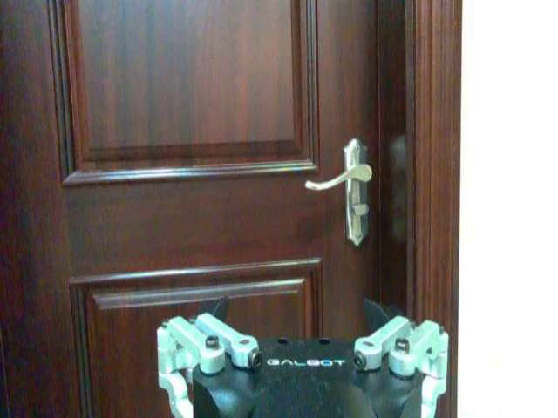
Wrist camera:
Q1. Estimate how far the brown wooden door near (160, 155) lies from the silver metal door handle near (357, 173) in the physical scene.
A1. 35.0 cm.

